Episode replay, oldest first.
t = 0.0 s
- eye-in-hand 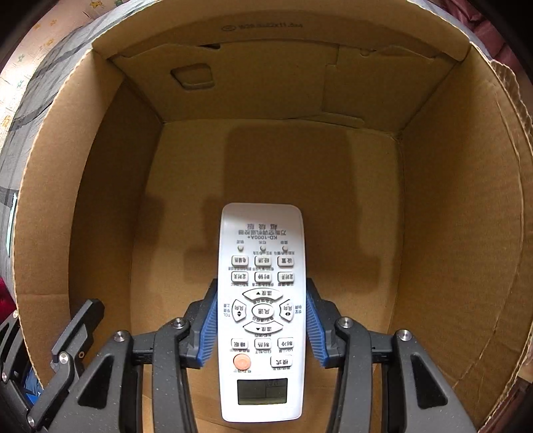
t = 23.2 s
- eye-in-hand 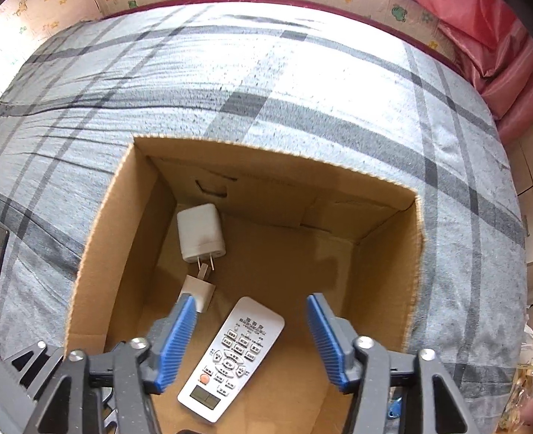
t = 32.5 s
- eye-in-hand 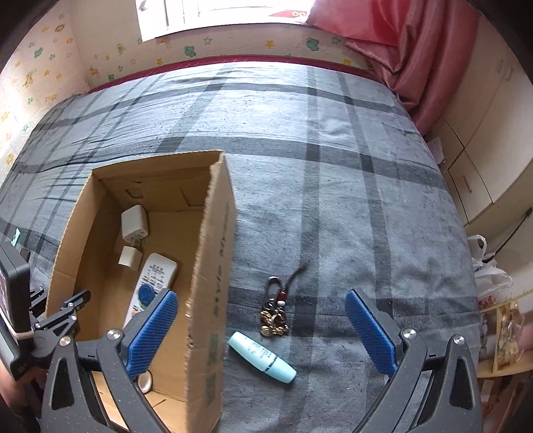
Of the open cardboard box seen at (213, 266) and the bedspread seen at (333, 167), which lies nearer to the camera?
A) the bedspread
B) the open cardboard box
B
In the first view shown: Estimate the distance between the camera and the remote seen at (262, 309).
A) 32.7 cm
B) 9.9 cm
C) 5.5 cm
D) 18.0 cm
B
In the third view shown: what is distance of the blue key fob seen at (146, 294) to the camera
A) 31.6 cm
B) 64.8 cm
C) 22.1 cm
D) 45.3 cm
C
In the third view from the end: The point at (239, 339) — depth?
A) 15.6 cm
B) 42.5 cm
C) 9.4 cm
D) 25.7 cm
C
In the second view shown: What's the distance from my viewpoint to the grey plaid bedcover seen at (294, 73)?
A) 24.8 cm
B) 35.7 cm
B
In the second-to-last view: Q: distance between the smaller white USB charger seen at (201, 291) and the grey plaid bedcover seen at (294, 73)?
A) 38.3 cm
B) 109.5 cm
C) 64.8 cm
A
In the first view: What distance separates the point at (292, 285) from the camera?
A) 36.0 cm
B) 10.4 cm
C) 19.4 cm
B
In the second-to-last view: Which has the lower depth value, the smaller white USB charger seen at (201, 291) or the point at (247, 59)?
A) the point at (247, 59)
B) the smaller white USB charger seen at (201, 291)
B
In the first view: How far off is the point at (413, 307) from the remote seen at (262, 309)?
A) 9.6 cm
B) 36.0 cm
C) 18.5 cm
A
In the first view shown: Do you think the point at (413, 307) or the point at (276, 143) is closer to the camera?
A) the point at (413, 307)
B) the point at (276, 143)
A
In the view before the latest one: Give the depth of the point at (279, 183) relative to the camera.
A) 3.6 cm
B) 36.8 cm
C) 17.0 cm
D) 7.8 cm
C
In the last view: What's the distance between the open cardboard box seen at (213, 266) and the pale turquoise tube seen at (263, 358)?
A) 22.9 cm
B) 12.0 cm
B
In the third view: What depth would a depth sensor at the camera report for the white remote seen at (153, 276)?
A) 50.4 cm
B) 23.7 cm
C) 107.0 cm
B
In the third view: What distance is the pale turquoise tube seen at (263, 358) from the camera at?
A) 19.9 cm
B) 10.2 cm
A
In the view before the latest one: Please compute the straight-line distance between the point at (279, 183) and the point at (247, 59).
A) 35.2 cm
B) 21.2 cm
A
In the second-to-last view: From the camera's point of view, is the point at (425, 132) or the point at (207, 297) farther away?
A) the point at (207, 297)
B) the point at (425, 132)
B
